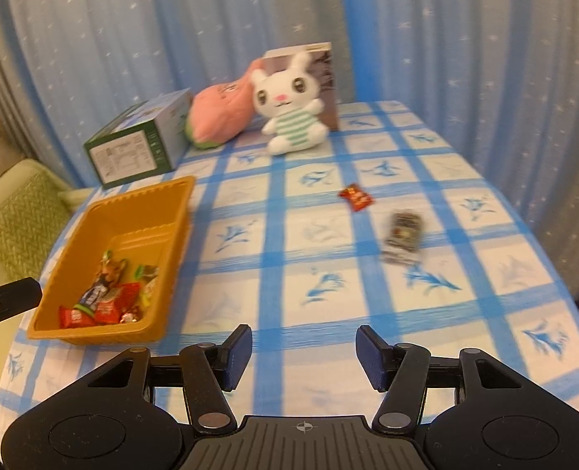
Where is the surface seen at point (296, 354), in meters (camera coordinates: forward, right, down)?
(0.281, 0.006, 0.114)

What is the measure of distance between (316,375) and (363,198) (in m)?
0.258

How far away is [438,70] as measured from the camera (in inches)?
25.49

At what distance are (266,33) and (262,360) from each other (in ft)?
2.666

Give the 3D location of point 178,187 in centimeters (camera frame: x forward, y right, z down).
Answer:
(45.0, -17.0, -7.5)

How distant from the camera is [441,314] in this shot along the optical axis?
0.918ft

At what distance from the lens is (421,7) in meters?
0.540

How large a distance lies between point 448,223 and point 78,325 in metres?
0.505

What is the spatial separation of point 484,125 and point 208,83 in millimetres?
799

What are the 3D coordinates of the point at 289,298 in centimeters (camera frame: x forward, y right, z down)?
(33.4, 0.0, 6.9)

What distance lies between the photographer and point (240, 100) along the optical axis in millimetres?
609

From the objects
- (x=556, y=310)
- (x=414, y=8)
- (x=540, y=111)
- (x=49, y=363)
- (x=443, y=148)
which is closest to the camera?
(x=556, y=310)

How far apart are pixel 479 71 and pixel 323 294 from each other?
71.5 centimetres

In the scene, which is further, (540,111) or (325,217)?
(540,111)

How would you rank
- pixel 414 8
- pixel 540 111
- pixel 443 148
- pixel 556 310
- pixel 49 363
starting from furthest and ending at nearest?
pixel 540 111 → pixel 414 8 → pixel 443 148 → pixel 49 363 → pixel 556 310

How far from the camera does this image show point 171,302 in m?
0.356

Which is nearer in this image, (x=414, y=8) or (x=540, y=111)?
(x=414, y=8)

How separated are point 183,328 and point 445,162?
480mm

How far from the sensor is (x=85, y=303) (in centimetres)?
33.4

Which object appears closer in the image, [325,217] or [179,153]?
[325,217]

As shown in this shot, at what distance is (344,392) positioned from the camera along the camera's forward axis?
243 millimetres

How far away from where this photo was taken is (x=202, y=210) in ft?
1.598

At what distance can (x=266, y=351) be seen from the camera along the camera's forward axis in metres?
0.289
